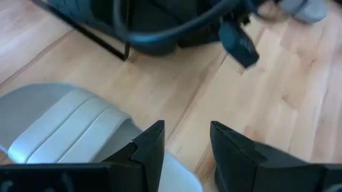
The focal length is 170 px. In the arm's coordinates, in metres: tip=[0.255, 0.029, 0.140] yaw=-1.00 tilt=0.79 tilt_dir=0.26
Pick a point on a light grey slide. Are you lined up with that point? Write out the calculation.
Light grey slide: at (70, 128)
Where the gripper would land if it went straight down: (149, 150)
Gap right in the image ≈ -0.090 m
Gap up in the image ≈ 0.014 m
Image right, in the arm's axes = (cos(yaw), sin(yaw)) = (cos(-1.00), sin(-1.00)) = (0.540, -0.841)
Image up, in the arm's axes = (-sin(yaw), cos(yaw)) = (0.841, 0.540)
Move = gap right * image right + gap up * image up = -0.090 * (0.540, -0.841) + 0.014 * (0.841, 0.540) = (-0.037, 0.083) m
Goal = tip + move = (0.255, 0.029) + (-0.037, 0.083) = (0.218, 0.112) m
Distance to move = sqrt((-0.037)^2 + 0.083^2) = 0.091 m
Lined up (within 0.02 m)? 0.091 >= 0.02, so no
